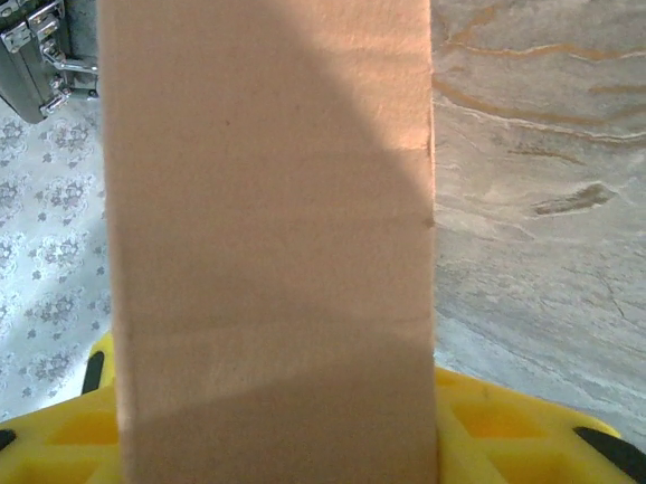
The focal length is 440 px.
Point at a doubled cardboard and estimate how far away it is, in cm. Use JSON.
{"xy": [267, 69], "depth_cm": 5.5}
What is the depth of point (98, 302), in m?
0.679
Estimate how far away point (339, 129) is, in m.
0.057
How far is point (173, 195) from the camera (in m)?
0.054
